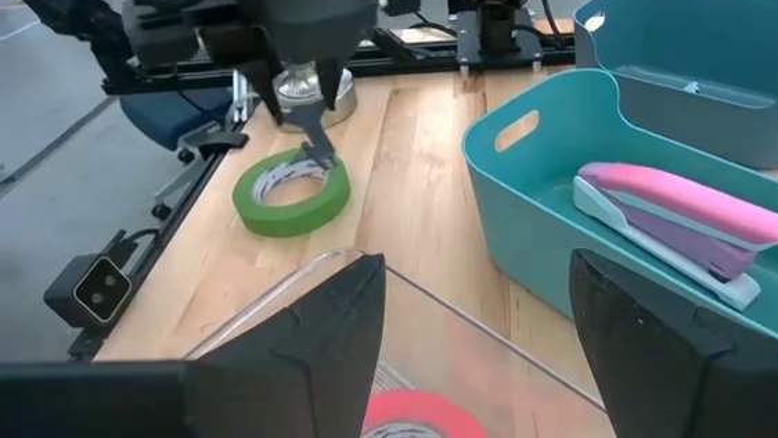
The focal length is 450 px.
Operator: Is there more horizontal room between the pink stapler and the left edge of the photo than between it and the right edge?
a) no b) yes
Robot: b
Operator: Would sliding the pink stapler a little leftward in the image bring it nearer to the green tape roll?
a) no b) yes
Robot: b
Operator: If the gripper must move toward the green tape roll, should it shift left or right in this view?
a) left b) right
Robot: a
